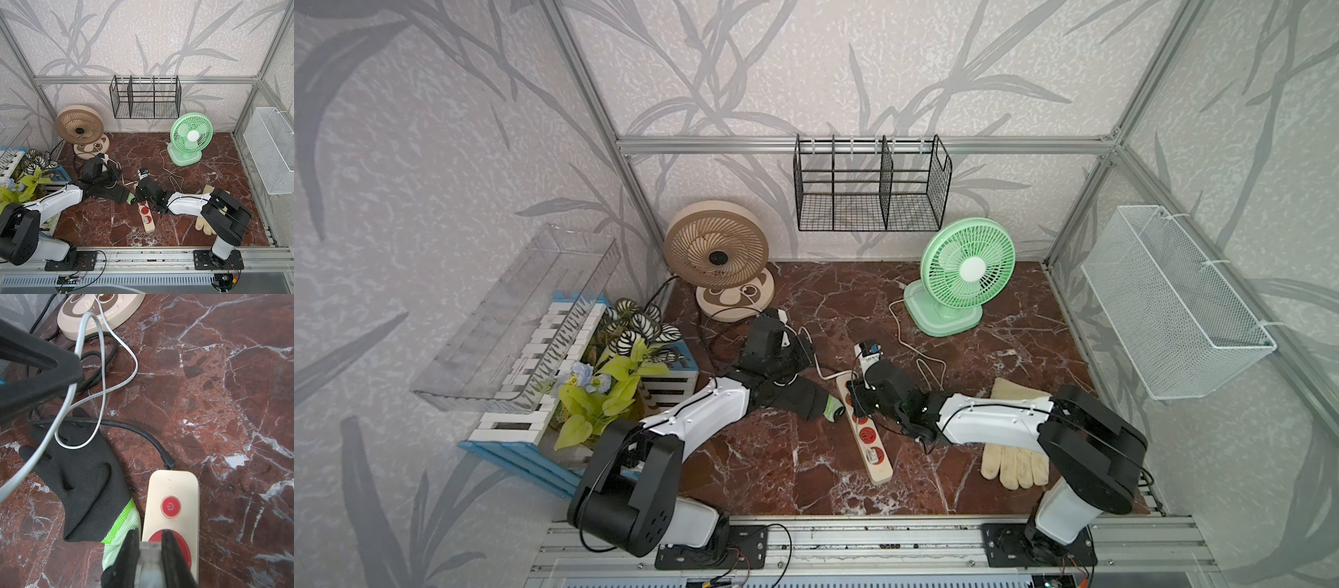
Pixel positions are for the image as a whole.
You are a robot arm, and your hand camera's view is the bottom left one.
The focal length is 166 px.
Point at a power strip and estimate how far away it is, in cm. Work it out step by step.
Location: (171, 487)
Edge pixels: (143, 524), (199, 526)
Apparent span = sqrt((199 - 143)^2 + (526 - 524)^2) = 56 px
True span: about 4.7 cm
Depth = focal length * true span / apparent span = 166 * 4.7 / 56 = 13.9 cm
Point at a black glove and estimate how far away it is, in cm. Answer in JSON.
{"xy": [84, 477], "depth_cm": 20.2}
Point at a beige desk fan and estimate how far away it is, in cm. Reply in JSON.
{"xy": [97, 307], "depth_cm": 33.4}
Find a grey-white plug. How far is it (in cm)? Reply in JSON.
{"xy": [149, 559], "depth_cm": 7.2}
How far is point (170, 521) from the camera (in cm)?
14.0
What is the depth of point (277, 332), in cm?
21.7
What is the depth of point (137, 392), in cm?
25.0
